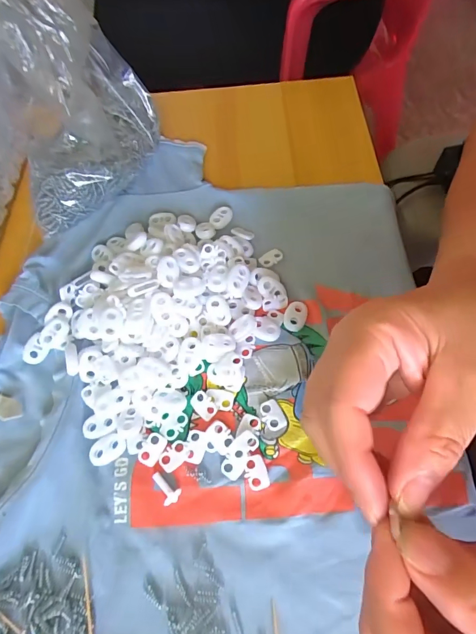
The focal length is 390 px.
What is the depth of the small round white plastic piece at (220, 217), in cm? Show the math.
Endpoints: (212, 225), (231, 209)
Actual size ≈ 2.0 cm
Apparent size = √((231 - 212)² + (225 - 209)²) = 25 px
Depth = focal length × actual size / apparent size = 390 × 2.0 / 25 = 31.2 cm
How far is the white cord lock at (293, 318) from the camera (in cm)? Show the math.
Endpoints: (295, 301), (295, 332)
Actual size ≈ 2.2 cm
Apparent size = 332 - 301 = 31 px
Depth = focal length × actual size / apparent size = 390 × 2.2 / 31 = 27.7 cm
